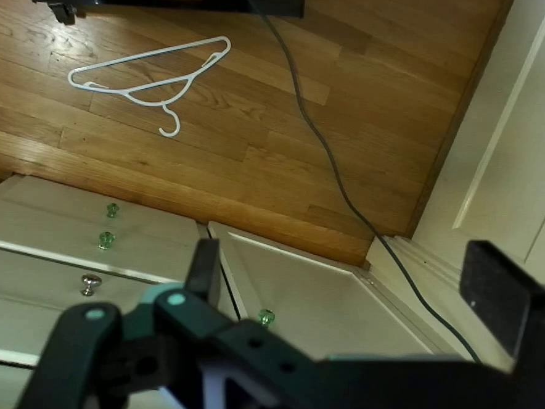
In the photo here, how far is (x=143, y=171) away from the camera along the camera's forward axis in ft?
4.10

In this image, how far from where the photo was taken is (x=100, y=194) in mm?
1228

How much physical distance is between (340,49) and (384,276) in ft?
2.28

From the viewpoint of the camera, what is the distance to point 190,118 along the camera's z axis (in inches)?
48.88

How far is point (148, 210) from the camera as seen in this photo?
4.098 ft

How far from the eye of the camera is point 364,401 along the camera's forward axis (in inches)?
2.91

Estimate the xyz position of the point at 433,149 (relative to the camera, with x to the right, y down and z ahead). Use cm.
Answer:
(50.7, -17.3, 145.2)

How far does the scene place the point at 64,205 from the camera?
102.8cm

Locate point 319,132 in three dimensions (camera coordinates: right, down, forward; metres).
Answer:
(0.136, -0.213, 1.346)

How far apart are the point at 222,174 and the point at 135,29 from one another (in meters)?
0.45

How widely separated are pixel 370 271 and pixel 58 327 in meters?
1.45

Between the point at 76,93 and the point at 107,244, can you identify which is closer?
the point at 107,244

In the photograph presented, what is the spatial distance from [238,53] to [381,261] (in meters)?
0.77

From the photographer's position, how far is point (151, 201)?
1279 millimetres

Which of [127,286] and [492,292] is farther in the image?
[127,286]

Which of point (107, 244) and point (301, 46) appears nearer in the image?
point (107, 244)

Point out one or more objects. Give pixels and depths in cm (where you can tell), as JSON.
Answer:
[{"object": "dark cable", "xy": [300, 100]}, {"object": "wooden floor", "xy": [238, 126], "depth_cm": 128.3}, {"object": "white hanger", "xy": [158, 84]}]

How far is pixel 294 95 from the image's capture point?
4.249 feet
